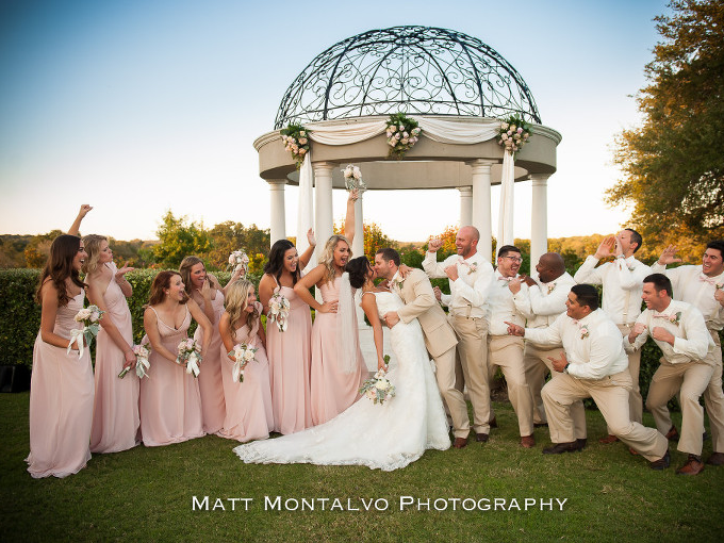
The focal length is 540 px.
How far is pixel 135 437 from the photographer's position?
5787 millimetres

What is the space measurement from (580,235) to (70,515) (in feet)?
165

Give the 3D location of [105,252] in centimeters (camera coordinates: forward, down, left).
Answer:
(565, -19, 264)

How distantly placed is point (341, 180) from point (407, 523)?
44.7 ft

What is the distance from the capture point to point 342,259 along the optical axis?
19.8ft

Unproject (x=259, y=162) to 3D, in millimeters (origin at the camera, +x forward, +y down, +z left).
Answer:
(13541, -2726, 2558)

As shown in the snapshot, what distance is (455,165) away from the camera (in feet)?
53.0

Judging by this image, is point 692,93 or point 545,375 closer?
point 545,375

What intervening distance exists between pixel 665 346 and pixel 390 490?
115 inches

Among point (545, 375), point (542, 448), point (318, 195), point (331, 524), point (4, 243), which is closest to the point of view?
point (331, 524)

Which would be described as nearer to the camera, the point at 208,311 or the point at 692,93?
the point at 208,311

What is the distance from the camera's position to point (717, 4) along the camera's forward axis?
59.9ft

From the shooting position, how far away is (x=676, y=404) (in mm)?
6704

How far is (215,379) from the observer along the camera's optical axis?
6217mm

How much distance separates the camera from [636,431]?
15.8 ft

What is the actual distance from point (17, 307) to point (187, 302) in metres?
4.57

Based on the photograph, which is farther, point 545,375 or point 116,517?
point 545,375

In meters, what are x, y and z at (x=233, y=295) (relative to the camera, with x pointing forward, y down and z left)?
(5.82, 0.26, 1.37)

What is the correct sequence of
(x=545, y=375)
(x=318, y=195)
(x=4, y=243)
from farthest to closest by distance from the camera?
(x=4, y=243) → (x=318, y=195) → (x=545, y=375)

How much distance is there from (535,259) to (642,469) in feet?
31.7

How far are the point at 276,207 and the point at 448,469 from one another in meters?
10.6

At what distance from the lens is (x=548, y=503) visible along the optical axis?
169 inches

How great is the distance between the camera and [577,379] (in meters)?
5.20
